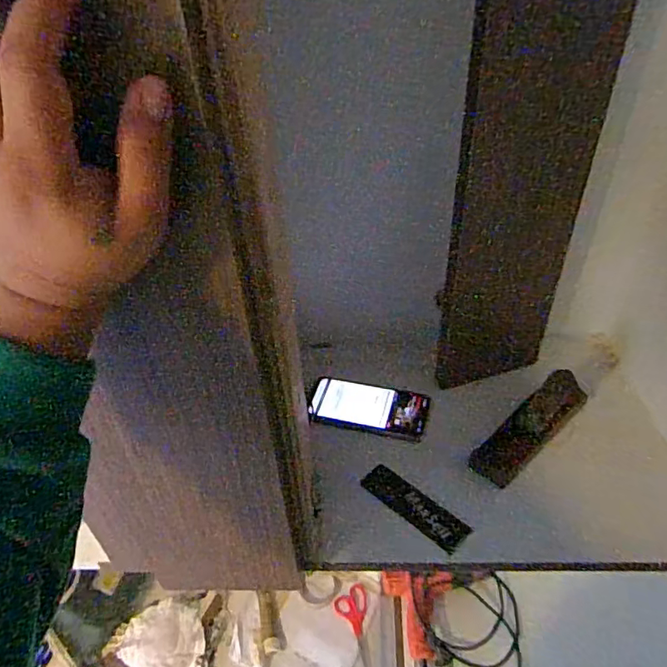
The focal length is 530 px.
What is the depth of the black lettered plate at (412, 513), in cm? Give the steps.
Endpoints: (369, 471), (461, 542)
True size ≈ 13.8 cm
Apparent size = √((461 − 369)² + (542 − 471)²) = 116 px
Distance = focal length × true size ÷ apparent size = 530 × 13.8 ÷ 116 = 63.1 cm
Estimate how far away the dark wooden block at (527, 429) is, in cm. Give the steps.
Endpoints: (481, 476), (577, 381)
True size ≈ 17.1 cm
Apparent size = √((577 − 481)² + (476 − 381)²) = 135 px
Distance = focal length × true size ÷ apparent size = 530 × 17.1 ÷ 135 = 67.1 cm
